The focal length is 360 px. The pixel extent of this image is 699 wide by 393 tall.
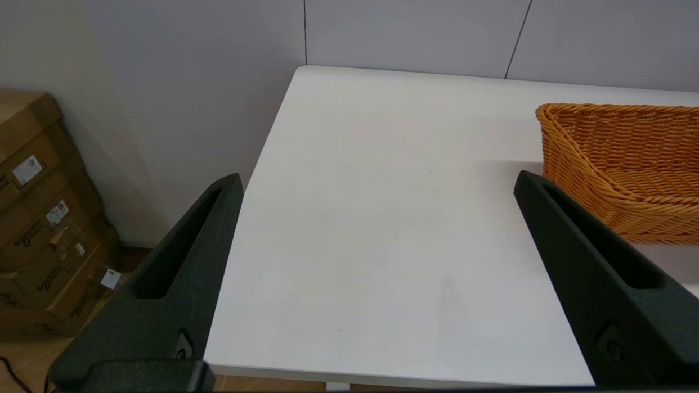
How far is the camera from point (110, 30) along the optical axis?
0.702 meters

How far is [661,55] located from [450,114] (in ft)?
1.497

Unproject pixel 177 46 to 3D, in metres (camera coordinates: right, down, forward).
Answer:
(-0.335, -0.293, 0.712)

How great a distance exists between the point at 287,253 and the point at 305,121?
0.259 m

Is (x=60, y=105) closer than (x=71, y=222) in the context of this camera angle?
Yes

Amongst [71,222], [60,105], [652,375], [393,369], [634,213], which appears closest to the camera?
[652,375]

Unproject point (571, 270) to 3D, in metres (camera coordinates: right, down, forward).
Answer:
(0.056, 0.019, 0.090)

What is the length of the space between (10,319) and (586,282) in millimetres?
1305

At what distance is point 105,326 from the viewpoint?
2.67 inches

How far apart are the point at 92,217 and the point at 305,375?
1.041 m

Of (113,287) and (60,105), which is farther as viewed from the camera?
(113,287)

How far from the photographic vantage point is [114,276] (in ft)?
3.760

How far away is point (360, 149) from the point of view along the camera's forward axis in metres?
0.506

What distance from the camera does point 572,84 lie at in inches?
28.33

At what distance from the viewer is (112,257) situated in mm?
1164

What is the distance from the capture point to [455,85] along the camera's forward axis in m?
0.685

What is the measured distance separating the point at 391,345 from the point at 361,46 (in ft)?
1.865

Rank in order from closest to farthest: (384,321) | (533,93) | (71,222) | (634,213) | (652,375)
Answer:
1. (652,375)
2. (384,321)
3. (634,213)
4. (533,93)
5. (71,222)

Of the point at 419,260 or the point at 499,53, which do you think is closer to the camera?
the point at 419,260

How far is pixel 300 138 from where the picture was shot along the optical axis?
0.520 m

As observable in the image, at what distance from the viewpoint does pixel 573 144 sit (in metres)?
0.384

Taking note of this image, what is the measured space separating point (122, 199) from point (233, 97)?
551 millimetres

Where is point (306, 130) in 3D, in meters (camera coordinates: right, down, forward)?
(-0.063, -0.096, 0.534)
